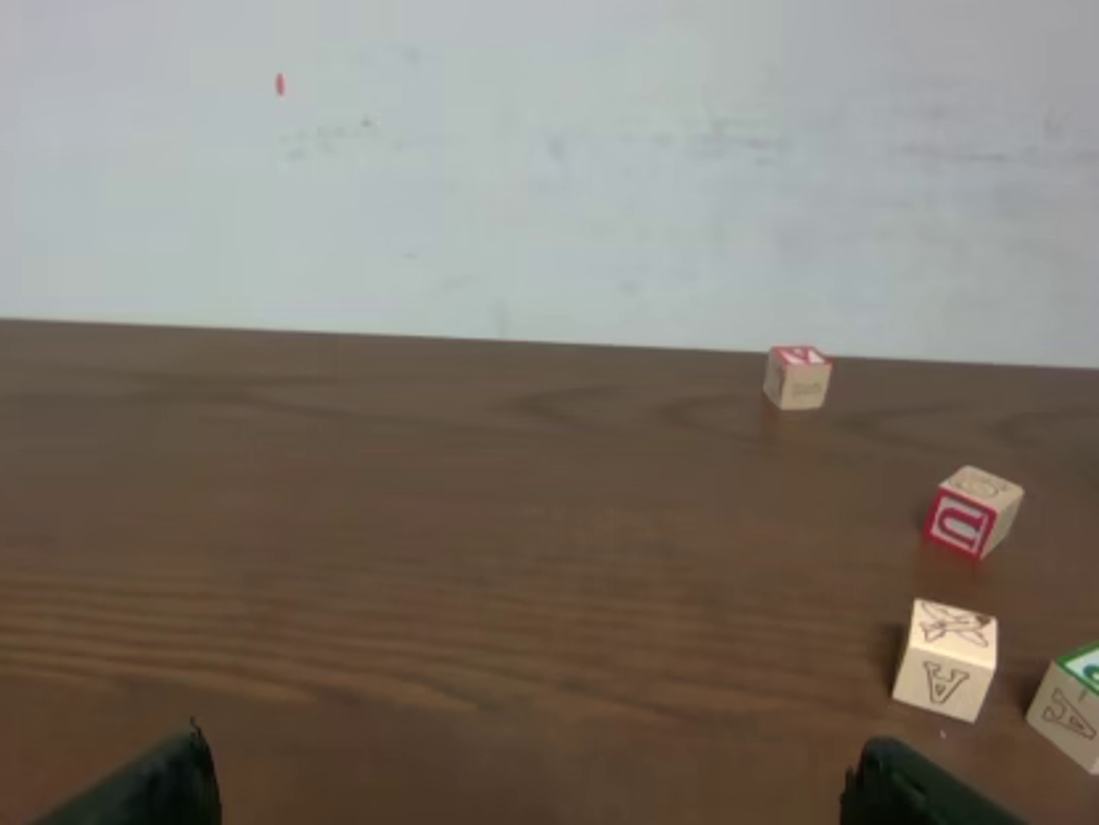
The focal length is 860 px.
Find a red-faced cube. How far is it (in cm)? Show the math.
Position in the image: (978, 501)
Endpoints: (955, 551), (989, 474)
Span in the image = √((989 - 955)² + (551 - 474)²) = 84 px
Physical span ≈ 3.9 cm
Depth = focal length · physical span / span in the image = 860 · 3.9 / 84 = 39.9 cm
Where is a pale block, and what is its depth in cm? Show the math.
Position in the image: (947, 665)
Endpoints: (936, 713), (961, 610)
Span in the image = √((961 - 936)² + (713 - 610)²) = 106 px
Physical span ≈ 4.0 cm
Depth = focal length · physical span / span in the image = 860 · 4.0 / 106 = 32.5 cm
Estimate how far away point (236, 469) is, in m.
0.460
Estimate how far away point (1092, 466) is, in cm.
47.9
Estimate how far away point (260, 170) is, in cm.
56.0
